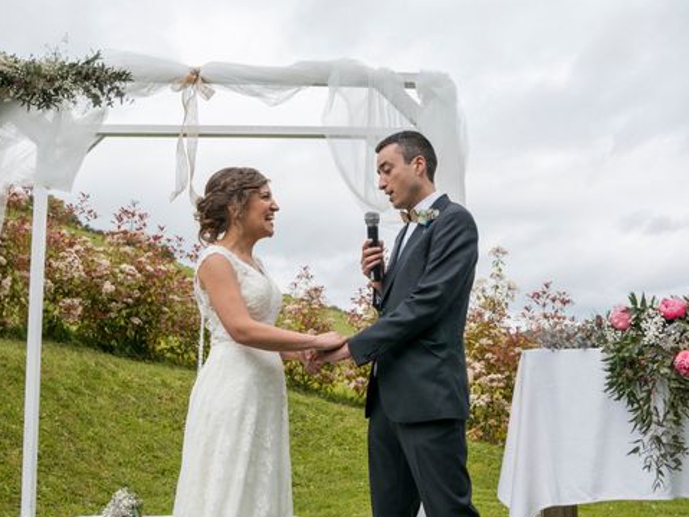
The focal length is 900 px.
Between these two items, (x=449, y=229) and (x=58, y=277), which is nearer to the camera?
(x=449, y=229)

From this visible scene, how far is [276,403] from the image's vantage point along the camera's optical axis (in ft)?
10.5

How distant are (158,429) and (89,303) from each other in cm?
179

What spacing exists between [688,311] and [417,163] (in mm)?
1151

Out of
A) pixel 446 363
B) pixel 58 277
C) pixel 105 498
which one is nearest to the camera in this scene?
pixel 446 363

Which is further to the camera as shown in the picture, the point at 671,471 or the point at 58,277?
the point at 58,277

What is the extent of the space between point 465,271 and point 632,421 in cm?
85

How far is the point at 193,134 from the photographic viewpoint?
182 inches

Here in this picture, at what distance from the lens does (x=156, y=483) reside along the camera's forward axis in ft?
26.2

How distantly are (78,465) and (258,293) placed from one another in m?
5.50

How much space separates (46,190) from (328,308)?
5.67m

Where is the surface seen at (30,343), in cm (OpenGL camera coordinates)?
(-169, -46, -490)

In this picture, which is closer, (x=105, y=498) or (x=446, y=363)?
(x=446, y=363)

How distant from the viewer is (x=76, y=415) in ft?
28.0

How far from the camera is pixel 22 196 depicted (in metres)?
10.4

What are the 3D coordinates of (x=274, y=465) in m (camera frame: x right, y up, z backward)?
(-0.25, -0.73, -3.16)

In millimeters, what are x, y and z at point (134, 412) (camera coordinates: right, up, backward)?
(-2047, -1503, -8823)

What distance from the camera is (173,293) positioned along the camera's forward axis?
975 centimetres

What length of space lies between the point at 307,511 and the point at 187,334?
2927 mm

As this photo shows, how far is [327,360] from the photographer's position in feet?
10.8

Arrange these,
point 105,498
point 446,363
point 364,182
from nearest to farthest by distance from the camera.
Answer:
point 446,363 → point 364,182 → point 105,498

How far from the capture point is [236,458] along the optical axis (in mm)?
3076

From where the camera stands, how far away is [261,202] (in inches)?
128
